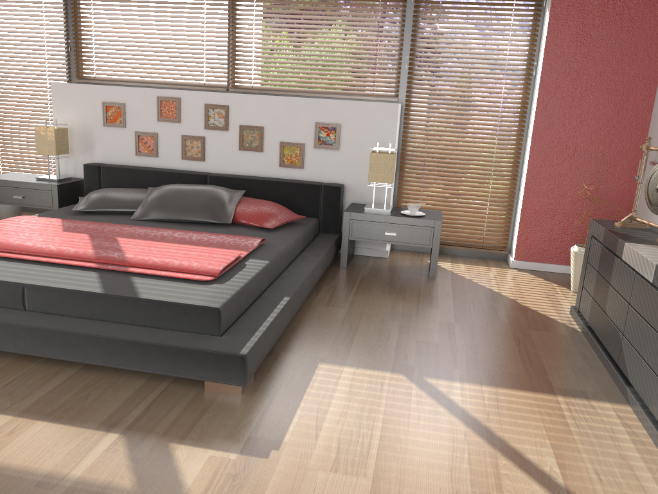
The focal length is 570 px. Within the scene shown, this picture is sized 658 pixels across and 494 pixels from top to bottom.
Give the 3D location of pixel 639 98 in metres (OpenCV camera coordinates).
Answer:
(2.22, -1.06, 4.07)

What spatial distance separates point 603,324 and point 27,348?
9.01 feet

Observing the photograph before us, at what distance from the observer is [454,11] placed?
433 cm

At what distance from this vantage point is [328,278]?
3926mm

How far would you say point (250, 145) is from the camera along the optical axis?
456 cm

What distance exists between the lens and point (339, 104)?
4.37m

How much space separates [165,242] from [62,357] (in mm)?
1030

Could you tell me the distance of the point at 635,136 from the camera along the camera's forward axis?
4.13 meters

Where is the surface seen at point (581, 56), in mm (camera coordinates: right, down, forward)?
(1806, -1359, 4080)

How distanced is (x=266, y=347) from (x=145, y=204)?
6.34 ft

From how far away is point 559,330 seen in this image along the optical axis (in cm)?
323

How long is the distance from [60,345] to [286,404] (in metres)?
0.98

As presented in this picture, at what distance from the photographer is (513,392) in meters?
2.48

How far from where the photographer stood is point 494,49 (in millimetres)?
4332

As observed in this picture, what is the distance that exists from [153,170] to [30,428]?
9.41 feet

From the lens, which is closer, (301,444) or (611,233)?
(301,444)

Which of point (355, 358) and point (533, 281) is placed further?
point (533, 281)

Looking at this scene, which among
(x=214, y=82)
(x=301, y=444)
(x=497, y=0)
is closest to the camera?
(x=301, y=444)

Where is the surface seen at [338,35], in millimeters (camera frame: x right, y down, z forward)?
(80, -1699, 4573)

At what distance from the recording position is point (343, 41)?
4526 mm

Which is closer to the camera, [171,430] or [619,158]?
[171,430]

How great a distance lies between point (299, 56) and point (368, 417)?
3339 millimetres

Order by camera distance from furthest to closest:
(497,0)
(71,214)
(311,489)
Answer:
(497,0)
(71,214)
(311,489)
